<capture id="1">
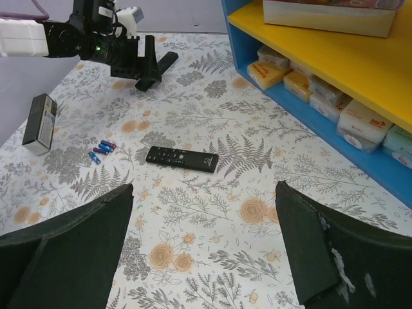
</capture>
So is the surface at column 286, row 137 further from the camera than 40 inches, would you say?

Nope

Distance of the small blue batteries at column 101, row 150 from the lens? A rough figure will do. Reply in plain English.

Seen from the camera, the small blue batteries at column 101, row 150 lie at a depth of 23 inches.

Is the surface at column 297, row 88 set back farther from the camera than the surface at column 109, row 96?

Nope

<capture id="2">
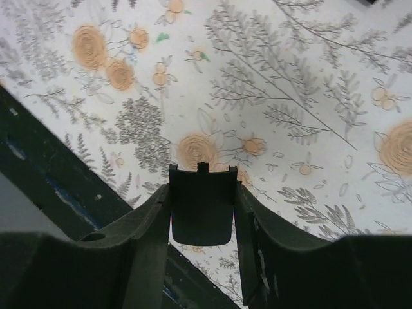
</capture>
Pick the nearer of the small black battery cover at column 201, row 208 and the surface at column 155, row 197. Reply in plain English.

Between the small black battery cover at column 201, row 208 and the surface at column 155, row 197, the one closer to the camera is the surface at column 155, row 197.

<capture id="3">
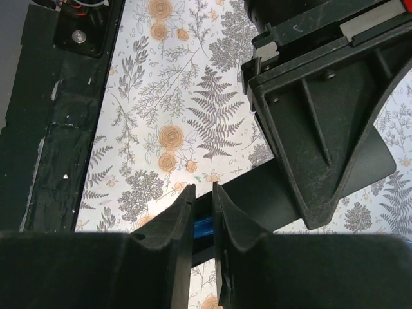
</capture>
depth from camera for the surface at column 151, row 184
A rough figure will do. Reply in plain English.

The camera is separated from the surface at column 151, row 184 by 16 inches.

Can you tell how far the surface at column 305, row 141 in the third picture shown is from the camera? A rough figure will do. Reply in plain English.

The distance from the camera to the surface at column 305, row 141 in the third picture shown comes out to 5 inches.

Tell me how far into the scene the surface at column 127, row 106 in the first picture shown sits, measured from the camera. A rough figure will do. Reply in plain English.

The distance from the camera to the surface at column 127, row 106 in the first picture shown is 26 inches.

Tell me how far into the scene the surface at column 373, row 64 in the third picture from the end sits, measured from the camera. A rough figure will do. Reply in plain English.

By my estimate, the surface at column 373, row 64 in the third picture from the end is 13 inches from the camera.

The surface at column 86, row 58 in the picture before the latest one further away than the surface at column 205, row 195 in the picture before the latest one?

Yep

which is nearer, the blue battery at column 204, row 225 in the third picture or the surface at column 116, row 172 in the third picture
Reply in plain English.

Between the blue battery at column 204, row 225 in the third picture and the surface at column 116, row 172 in the third picture, the one that comes first in depth is the blue battery at column 204, row 225 in the third picture.

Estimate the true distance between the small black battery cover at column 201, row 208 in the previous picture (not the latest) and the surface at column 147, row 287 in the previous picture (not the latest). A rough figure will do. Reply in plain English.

As the crow flies, the small black battery cover at column 201, row 208 in the previous picture (not the latest) to the surface at column 147, row 287 in the previous picture (not the latest) is 3 inches.

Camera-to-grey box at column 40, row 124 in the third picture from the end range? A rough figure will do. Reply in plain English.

The grey box at column 40, row 124 in the third picture from the end appears at a camera distance of 25 inches.

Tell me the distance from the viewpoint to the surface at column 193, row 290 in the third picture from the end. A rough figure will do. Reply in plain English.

The depth at the surface at column 193, row 290 in the third picture from the end is 15 inches.

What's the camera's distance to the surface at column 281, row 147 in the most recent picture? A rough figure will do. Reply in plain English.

Relative to the camera, the surface at column 281, row 147 in the most recent picture sits at a depth of 5 inches.

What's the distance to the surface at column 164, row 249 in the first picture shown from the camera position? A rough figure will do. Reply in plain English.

Along the camera's viewing axis, the surface at column 164, row 249 in the first picture shown is 17 inches out.

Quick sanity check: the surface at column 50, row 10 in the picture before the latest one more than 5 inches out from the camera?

Yep

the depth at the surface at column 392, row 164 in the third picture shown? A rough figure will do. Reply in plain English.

The photo places the surface at column 392, row 164 in the third picture shown at a depth of 5 inches.

